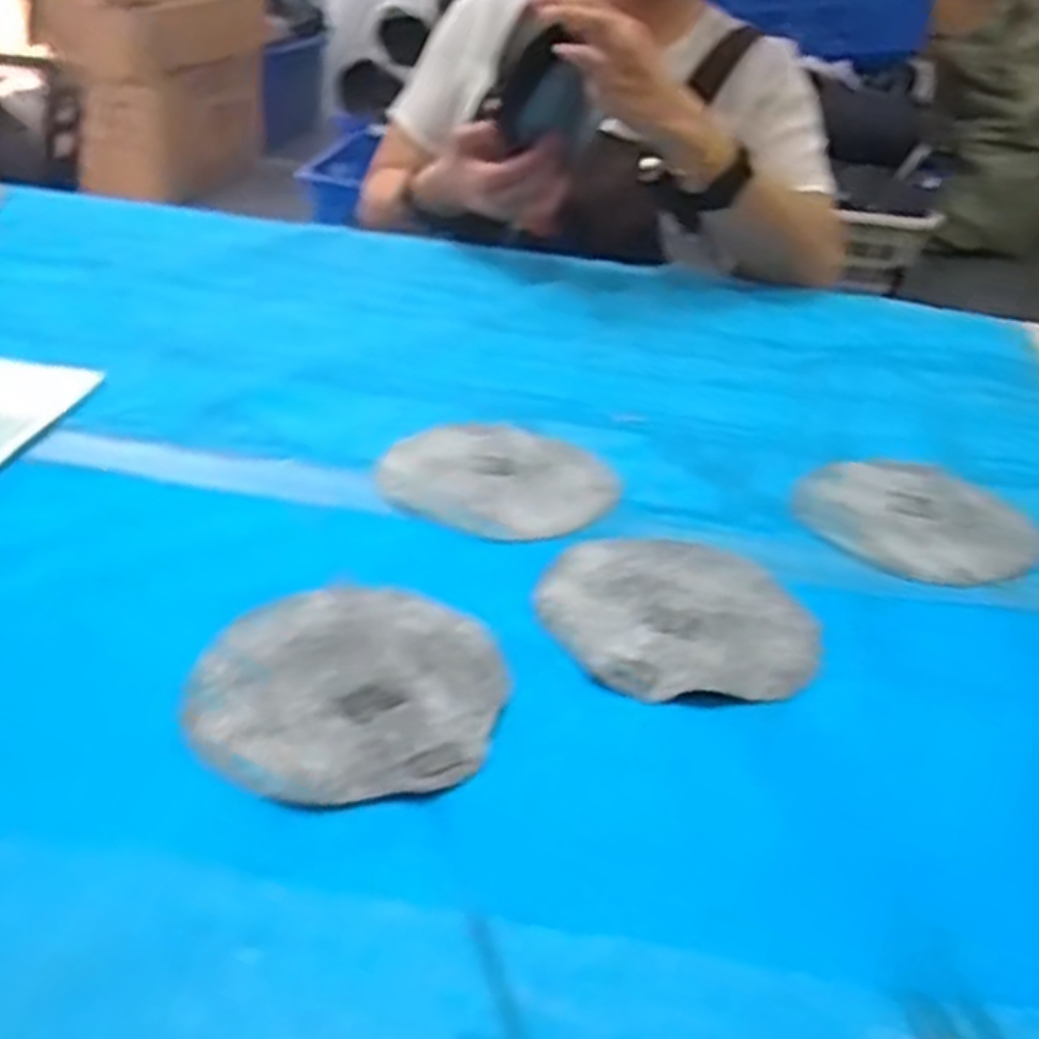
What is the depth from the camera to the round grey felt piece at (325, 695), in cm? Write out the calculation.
Edges: (183, 691), (510, 691)
Real span across the view ≈ 15.6 cm
Span in pixels = 510 − 183 = 327 px
Focal length ≈ 1130 px
Depth = focal length × real span / span in pixels = 1130 × 15.6 / 327 = 53.9 cm
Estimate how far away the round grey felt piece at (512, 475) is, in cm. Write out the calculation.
Edges: (389, 448), (610, 510)
Real span across the view ≈ 15.0 cm
Span in pixels = √((610 − 389)² + (510 − 448)²) = 230 px
Depth = focal length × real span / span in pixels = 1130 × 15.0 / 230 = 73.7 cm
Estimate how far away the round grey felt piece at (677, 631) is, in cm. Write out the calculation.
Edges: (538, 619), (815, 619)
Real span across the view ≈ 15.0 cm
Span in pixels = 815 − 538 = 277 px
Depth = focal length × real span / span in pixels = 1130 × 15.0 / 277 = 61.2 cm
